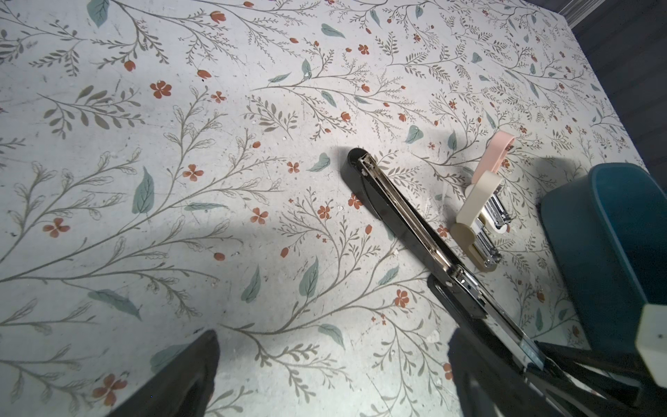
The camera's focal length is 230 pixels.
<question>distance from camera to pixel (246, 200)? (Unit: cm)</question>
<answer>Roughly 20.0 cm from the viewpoint.</answer>
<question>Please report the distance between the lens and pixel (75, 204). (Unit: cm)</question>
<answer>The camera is 16.2 cm from pixel (75, 204).</answer>
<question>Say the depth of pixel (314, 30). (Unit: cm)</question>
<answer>Roughly 28.7 cm.</answer>
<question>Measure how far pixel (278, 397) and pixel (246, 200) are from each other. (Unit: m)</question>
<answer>They're about 0.140 m apart.</answer>
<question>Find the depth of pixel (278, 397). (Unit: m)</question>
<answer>Somewhere near 0.166 m.</answer>
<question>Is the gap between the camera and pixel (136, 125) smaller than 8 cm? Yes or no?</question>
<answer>no</answer>
